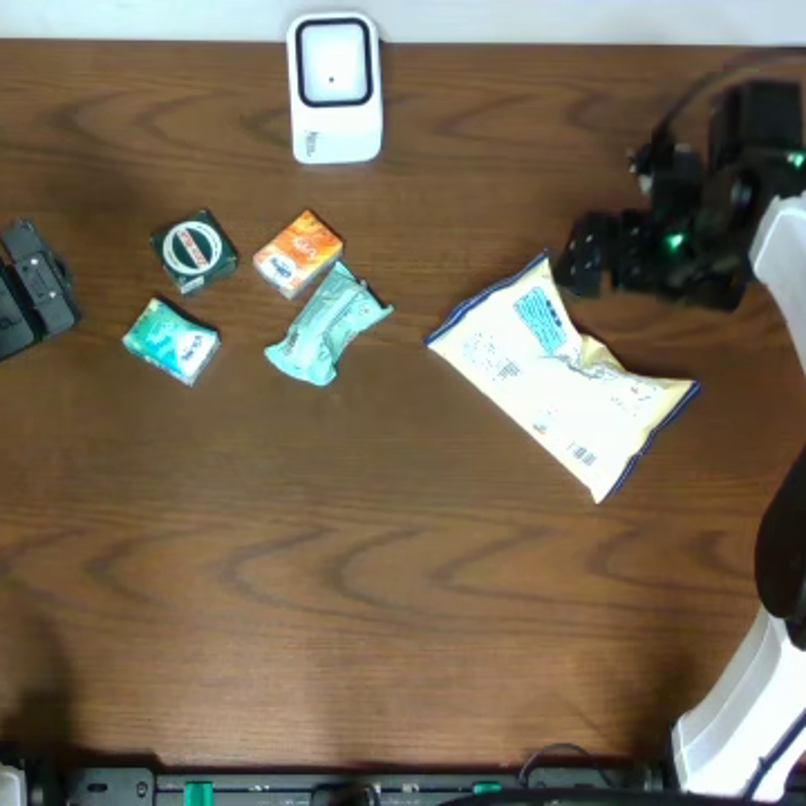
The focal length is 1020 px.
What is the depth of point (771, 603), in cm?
53.5
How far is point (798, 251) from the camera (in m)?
0.587
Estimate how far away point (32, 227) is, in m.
0.588
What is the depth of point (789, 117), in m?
0.692
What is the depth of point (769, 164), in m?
0.632
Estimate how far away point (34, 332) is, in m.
0.580
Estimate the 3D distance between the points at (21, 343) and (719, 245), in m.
0.481
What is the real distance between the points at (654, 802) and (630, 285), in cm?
37.7
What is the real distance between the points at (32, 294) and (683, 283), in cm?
48.7
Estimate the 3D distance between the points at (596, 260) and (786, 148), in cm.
16.3
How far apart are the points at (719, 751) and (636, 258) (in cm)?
36.6
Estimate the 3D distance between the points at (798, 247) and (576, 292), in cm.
23.5
